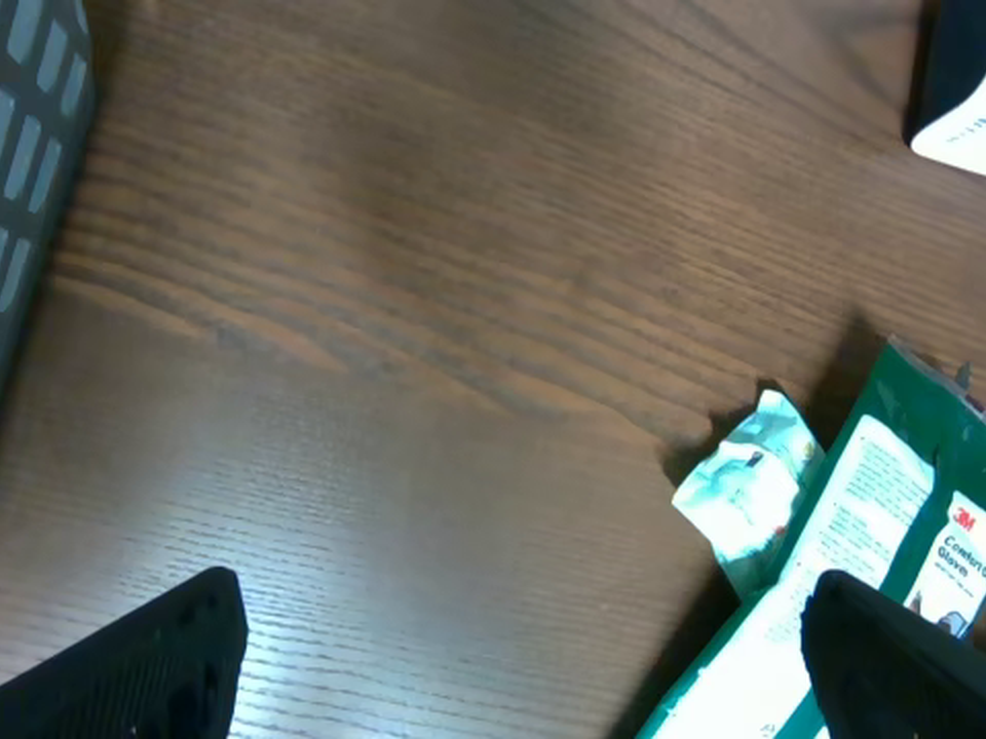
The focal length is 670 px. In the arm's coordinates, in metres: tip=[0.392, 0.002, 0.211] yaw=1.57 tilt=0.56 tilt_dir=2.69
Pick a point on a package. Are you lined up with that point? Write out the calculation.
Package: at (921, 495)
Spot straight below the gripper: (387, 459)
Gap right in the picture ~ 0.255 m
Gap up in the picture ~ -0.019 m
Picture right, in the arm's axes = (cos(yaw), sin(yaw)) = (cos(1.57), sin(1.57)) = (0.001, 1.000)
Picture up, in the arm's axes = (-sin(yaw), cos(yaw)) = (-1.000, 0.001)
Move = gap right * picture right + gap up * picture up = 0.255 * (0.001, 1.000) + (-0.019) * (-1.000, 0.001) = (0.019, 0.255) m
New position = tip + move = (0.392, 0.002) + (0.019, 0.255) = (0.411, 0.257) m
Length of the move = sqrt(0.019**2 + 0.255**2) = 0.256 m
Lined up (within 0.02 m)? 0.256 >= 0.02, so no
